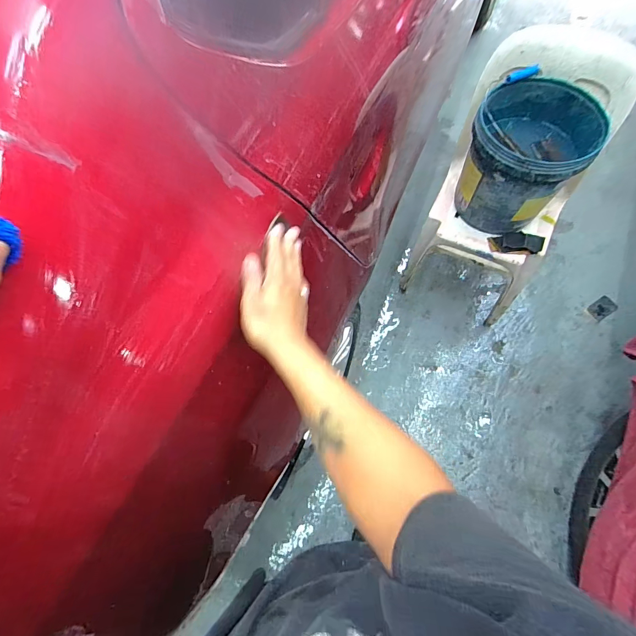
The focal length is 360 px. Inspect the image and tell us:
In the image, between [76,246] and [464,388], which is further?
[464,388]

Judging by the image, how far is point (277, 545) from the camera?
1206 mm

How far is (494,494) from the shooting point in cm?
124.0

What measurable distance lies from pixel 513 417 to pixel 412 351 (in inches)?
16.88

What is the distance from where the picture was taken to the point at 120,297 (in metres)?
0.364

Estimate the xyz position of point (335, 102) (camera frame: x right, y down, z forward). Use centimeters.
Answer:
(2.7, -34.3, 56.9)

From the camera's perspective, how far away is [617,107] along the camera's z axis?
3.384 ft

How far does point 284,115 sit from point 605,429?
1.447 meters

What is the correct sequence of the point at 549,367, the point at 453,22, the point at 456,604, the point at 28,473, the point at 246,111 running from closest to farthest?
the point at 456,604
the point at 28,473
the point at 246,111
the point at 453,22
the point at 549,367

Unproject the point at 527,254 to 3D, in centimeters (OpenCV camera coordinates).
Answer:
(65.7, -19.9, 112.6)

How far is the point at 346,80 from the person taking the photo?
0.589 metres

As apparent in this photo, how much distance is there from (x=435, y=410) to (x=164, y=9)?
51.89 inches

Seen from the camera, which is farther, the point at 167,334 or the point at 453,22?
the point at 453,22

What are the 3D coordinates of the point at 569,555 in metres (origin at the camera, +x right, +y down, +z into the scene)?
(0.788, 0.745, 1.126)

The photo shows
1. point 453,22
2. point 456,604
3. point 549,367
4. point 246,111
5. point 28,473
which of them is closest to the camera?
point 456,604

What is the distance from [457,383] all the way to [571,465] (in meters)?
0.451

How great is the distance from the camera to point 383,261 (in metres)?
1.686

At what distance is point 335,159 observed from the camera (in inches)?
23.01

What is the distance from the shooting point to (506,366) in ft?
4.580

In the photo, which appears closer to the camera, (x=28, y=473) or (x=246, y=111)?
(x=28, y=473)

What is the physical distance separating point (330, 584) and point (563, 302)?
1.603 meters

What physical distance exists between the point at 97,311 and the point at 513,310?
1570 millimetres

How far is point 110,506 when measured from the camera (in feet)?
1.211
